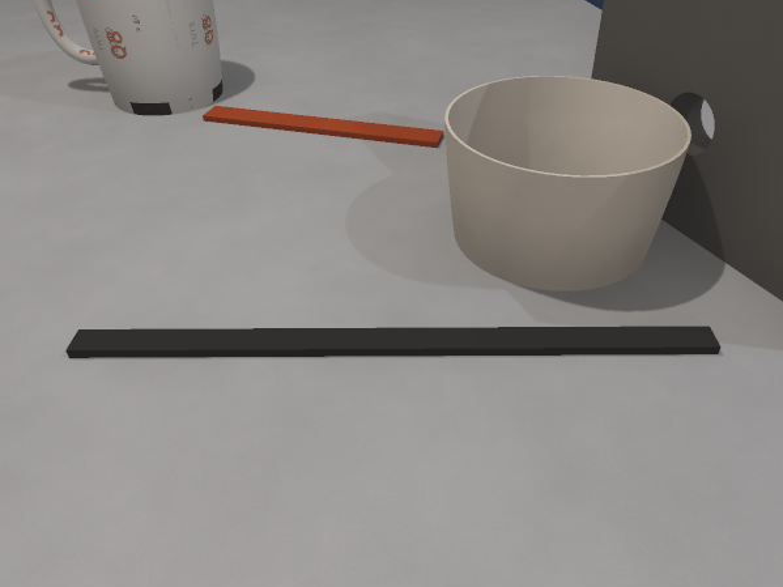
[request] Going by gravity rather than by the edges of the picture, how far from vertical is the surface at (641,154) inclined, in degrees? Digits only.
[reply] 6
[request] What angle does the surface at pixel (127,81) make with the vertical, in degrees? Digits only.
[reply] 5
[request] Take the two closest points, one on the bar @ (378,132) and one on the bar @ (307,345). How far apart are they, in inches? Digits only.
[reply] 6.5
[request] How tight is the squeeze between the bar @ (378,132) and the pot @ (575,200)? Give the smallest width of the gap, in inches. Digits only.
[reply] 2.3
